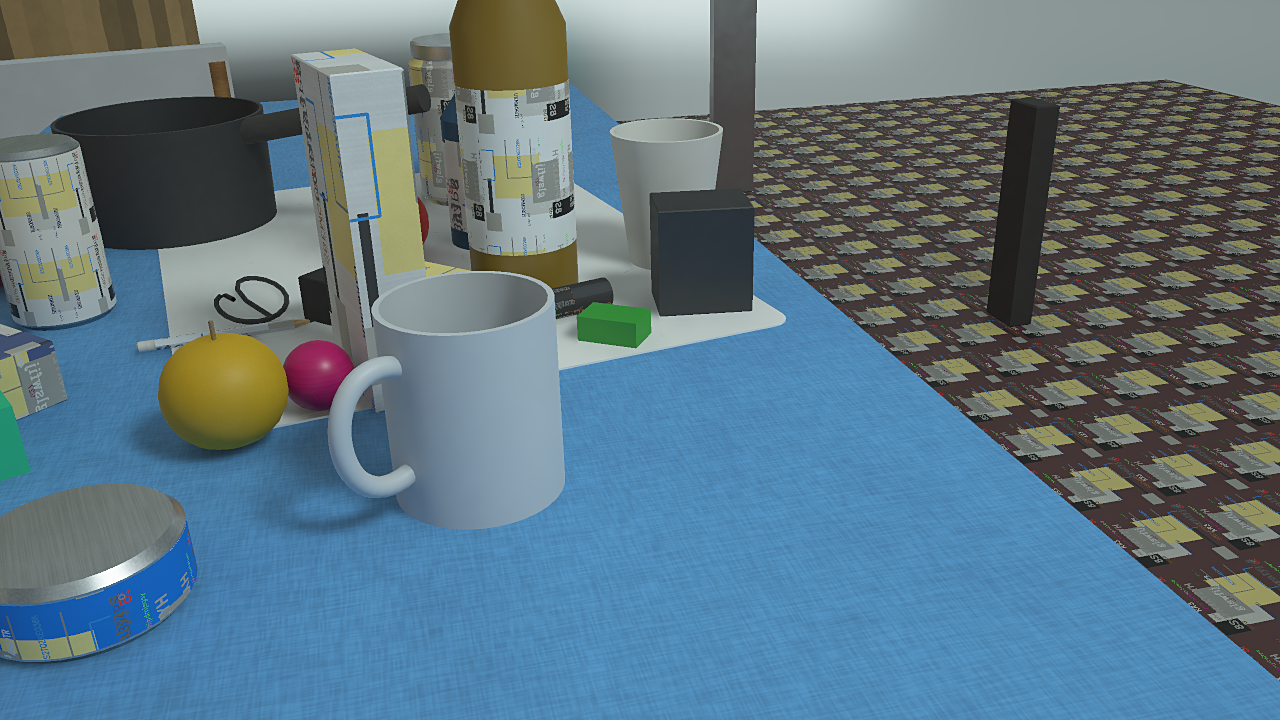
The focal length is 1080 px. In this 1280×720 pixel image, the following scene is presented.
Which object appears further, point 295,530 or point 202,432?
point 202,432

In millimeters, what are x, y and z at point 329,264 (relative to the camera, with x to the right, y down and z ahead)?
(-182, -56, 630)

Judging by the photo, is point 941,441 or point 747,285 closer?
point 941,441

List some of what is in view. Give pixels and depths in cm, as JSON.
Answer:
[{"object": "pot", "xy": [184, 166], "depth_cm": 87.4}]

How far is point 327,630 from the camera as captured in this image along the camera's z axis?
431 millimetres

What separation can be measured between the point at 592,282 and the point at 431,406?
10.92 inches

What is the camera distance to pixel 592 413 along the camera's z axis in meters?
0.602

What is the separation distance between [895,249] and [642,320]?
289.0 cm

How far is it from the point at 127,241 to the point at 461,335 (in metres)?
0.562

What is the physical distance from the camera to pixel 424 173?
98.8cm

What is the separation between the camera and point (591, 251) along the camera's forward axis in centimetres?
86.1

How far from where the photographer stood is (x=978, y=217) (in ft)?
12.250

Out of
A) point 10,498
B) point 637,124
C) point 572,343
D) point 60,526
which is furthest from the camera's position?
point 637,124

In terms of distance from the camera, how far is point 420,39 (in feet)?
3.151

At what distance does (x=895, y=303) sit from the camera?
3006 millimetres

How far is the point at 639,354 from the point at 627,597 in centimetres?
25.0

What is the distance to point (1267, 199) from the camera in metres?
3.852

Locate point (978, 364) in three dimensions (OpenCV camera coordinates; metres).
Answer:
(0.824, 0.011, 2.621)
